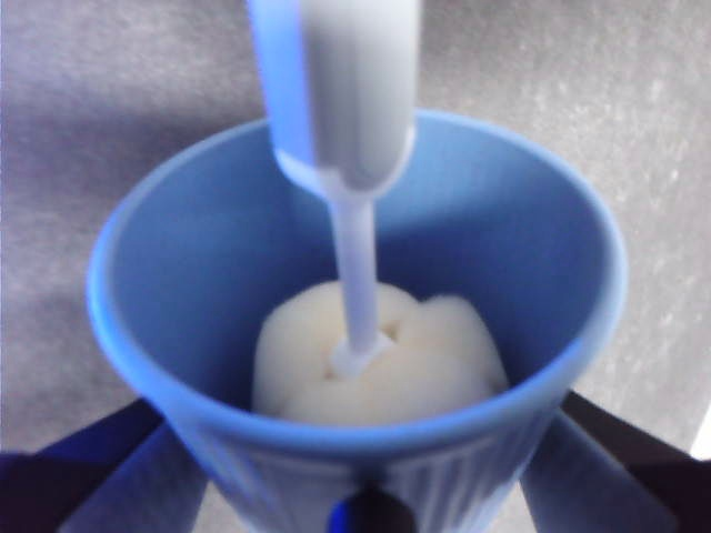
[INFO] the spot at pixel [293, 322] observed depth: 104 mm
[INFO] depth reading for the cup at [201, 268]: 97 mm
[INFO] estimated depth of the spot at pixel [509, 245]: 98 mm
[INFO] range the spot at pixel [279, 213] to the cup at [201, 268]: 21 mm
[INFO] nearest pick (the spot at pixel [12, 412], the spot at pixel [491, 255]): the spot at pixel [491, 255]
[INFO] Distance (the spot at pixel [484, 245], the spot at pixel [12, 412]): 131 mm
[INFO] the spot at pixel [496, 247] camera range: 102 mm
